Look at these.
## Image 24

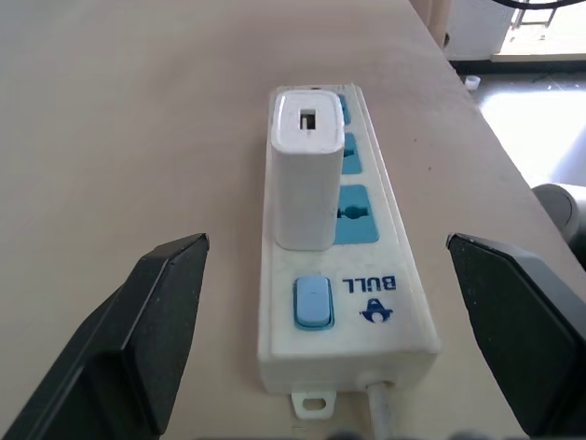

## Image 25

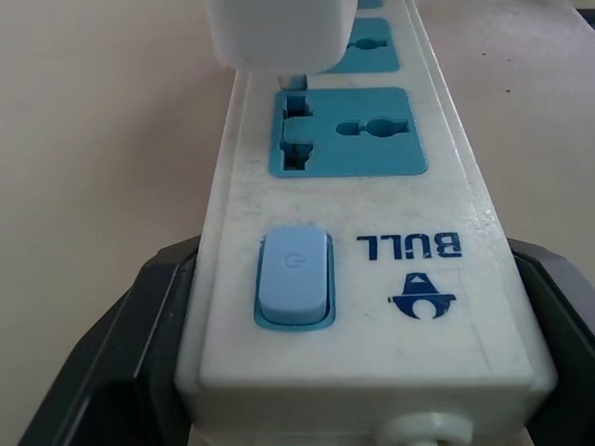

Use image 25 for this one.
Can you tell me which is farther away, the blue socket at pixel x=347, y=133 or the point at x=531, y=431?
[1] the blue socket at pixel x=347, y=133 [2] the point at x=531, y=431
[1] the blue socket at pixel x=347, y=133
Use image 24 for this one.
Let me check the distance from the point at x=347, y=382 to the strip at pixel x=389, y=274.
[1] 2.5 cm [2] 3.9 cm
[2] 3.9 cm
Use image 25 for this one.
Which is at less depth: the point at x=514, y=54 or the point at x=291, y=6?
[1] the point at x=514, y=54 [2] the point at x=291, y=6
[2] the point at x=291, y=6
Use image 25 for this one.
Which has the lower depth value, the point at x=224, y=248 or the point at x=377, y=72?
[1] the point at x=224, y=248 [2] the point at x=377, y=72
[1] the point at x=224, y=248
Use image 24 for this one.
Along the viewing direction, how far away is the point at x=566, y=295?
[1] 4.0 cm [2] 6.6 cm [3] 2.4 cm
[2] 6.6 cm
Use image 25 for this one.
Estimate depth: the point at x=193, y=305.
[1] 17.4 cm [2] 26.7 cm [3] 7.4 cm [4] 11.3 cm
[3] 7.4 cm
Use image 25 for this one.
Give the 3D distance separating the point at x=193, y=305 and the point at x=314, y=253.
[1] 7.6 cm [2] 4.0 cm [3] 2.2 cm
[3] 2.2 cm
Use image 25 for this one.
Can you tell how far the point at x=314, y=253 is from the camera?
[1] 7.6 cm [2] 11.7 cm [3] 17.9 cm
[1] 7.6 cm
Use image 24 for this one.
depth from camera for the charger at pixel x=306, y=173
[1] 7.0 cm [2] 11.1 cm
[2] 11.1 cm
